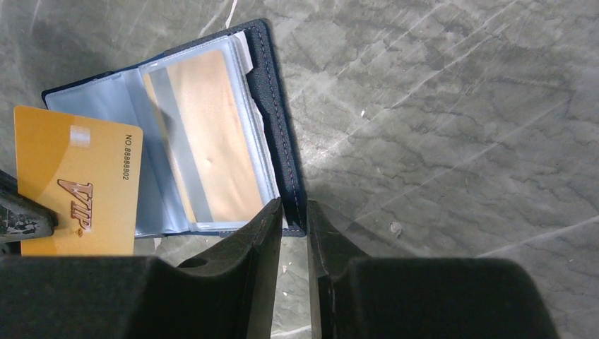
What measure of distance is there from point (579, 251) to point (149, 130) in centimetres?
20.6

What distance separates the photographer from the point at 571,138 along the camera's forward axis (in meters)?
0.10

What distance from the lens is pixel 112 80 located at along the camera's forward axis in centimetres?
17.6

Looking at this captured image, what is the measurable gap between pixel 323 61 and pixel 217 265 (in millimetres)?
94

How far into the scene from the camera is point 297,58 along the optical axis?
134 millimetres

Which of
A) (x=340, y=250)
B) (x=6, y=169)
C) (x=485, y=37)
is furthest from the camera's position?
(x=6, y=169)

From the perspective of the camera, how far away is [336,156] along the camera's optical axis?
0.460 feet

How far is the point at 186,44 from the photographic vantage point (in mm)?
153

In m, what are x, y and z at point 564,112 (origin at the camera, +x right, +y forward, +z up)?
(0.088, 0.103, 0.019)

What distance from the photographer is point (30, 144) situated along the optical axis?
0.473 feet

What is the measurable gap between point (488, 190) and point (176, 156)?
154mm

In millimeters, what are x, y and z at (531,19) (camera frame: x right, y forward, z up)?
(74, 99, 49)

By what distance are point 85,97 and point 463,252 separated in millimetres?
225

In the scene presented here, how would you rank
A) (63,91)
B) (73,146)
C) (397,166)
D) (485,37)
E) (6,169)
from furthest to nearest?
(6,169) > (63,91) > (73,146) > (397,166) > (485,37)

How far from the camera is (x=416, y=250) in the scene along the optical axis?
0.14m

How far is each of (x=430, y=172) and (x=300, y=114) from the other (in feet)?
0.20

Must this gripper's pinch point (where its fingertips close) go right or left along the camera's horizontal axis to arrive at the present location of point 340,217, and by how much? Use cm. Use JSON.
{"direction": "right", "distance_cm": 2.3}

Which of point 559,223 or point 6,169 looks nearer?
point 559,223

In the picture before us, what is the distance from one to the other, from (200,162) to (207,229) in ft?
0.13

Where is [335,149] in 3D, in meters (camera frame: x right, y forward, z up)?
(0.014, 0.139, 0.008)

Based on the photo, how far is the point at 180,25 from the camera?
0.15 meters

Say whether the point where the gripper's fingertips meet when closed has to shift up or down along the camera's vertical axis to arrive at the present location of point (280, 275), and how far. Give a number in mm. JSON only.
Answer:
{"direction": "down", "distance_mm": 42}

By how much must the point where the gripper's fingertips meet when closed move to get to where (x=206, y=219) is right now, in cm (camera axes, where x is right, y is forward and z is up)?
(-5.1, 2.7, -1.1)

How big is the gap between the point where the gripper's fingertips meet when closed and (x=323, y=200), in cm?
1.5

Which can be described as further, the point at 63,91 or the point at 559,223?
the point at 63,91

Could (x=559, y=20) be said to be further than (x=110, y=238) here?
No

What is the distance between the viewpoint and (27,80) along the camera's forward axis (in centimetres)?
21.7
